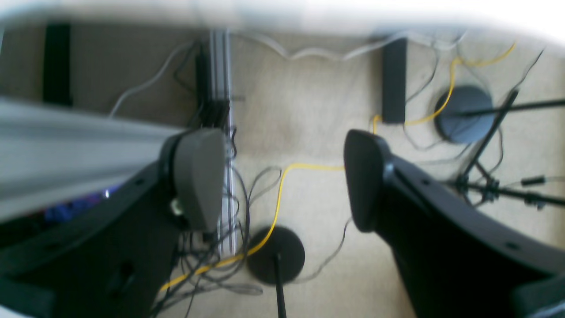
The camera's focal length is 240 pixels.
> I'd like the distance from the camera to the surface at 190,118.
33.7 inches
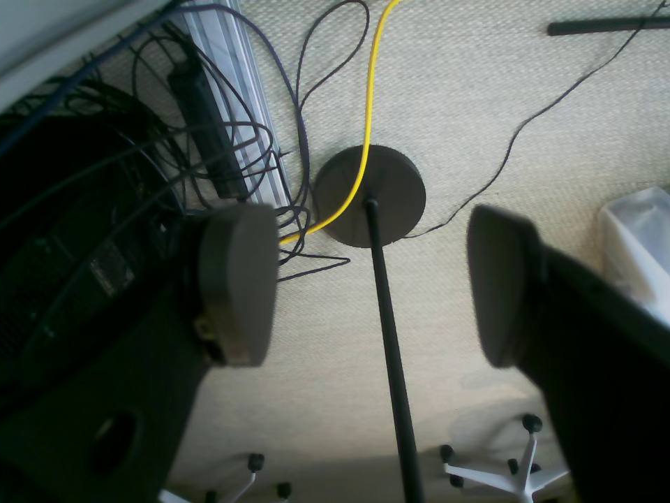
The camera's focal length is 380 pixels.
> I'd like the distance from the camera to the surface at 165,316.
3.1 inches
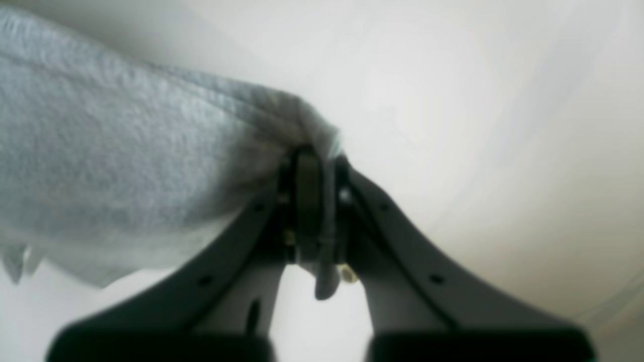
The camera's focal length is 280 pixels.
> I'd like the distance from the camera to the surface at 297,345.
19.2 inches
